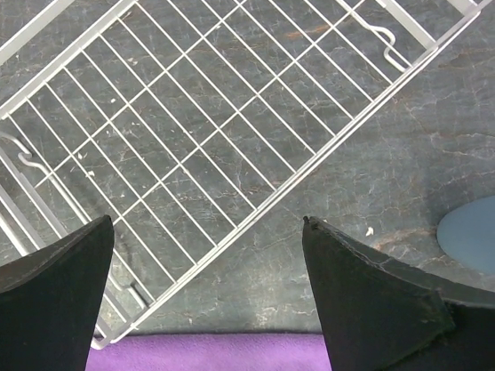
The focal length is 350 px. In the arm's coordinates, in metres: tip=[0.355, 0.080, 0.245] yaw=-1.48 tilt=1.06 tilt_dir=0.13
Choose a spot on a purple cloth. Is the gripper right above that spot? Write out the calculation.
Purple cloth: at (211, 366)
Where the gripper would land: (223, 240)
Gap right in the picture ≈ -0.014 m
Gap up in the picture ≈ -0.127 m
Picture right, in the arm's axes = (cos(yaw), sin(yaw)) = (cos(-1.48), sin(-1.48)) = (0.091, -0.996)
Picture up, in the arm's axes = (-sin(yaw), cos(yaw)) = (0.996, 0.091)
Move = gap right * picture right + gap up * picture up = -0.014 * (0.091, -0.996) + (-0.127) * (0.996, 0.091) = (-0.128, 0.002) m
New position = tip + move = (0.355, 0.080) + (-0.128, 0.002) = (0.227, 0.082) m
Length of the move = sqrt((-0.128)^2 + 0.002^2) = 0.128 m
Lined up (within 0.02 m)? 0.128 >= 0.02, so no
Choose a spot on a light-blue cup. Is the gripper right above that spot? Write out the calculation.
Light-blue cup: at (471, 233)
Where the gripper would land: (223, 240)
Gap right in the picture ≈ 0.216 m
Gap up in the picture ≈ 0.003 m
Picture right, in the arm's axes = (cos(yaw), sin(yaw)) = (cos(-1.48), sin(-1.48)) = (0.091, -0.996)
Picture up, in the arm's axes = (-sin(yaw), cos(yaw)) = (0.996, 0.091)
Move = gap right * picture right + gap up * picture up = 0.216 * (0.091, -0.996) + 0.003 * (0.996, 0.091) = (0.023, -0.215) m
New position = tip + move = (0.355, 0.080) + (0.023, -0.215) = (0.378, -0.135) m
Length of the move = sqrt(0.023^2 + (-0.215)^2) = 0.216 m
Lined up (within 0.02 m)? 0.216 >= 0.02, so no
